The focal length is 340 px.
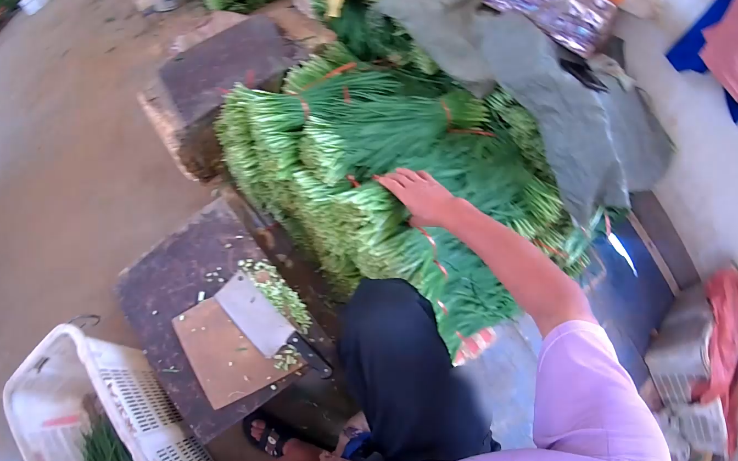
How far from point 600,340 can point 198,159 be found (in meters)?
1.075

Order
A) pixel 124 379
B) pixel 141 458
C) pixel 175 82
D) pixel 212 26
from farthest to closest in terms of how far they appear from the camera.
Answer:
pixel 212 26
pixel 175 82
pixel 124 379
pixel 141 458

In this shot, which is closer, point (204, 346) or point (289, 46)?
point (204, 346)

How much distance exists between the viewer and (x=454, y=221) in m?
0.542

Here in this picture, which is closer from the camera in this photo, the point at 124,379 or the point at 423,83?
the point at 124,379

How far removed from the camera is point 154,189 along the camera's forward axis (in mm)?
1066

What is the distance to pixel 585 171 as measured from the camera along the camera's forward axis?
2.170 ft

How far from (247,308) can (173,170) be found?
699 mm

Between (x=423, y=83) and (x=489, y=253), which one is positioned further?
(x=423, y=83)

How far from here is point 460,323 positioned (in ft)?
2.761

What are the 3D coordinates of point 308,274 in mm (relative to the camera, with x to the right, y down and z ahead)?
(-175, 126, 960)

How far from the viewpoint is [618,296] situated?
38.62 inches

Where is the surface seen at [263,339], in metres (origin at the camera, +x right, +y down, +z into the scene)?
(-0.206, 0.214, 0.616)

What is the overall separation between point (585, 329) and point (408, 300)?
0.823 ft

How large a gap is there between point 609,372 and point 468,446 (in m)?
0.301

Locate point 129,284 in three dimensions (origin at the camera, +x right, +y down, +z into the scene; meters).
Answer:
(-0.568, 0.123, 0.650)

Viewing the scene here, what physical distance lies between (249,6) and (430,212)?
1564 mm

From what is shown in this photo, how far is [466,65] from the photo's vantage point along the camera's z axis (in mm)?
751

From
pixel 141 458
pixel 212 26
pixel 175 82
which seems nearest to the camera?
pixel 141 458

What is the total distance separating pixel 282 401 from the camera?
2.671 ft

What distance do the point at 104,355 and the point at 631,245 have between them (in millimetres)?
1789

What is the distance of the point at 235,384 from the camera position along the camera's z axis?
0.588 metres

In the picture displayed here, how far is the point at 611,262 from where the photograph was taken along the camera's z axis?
1.020 m
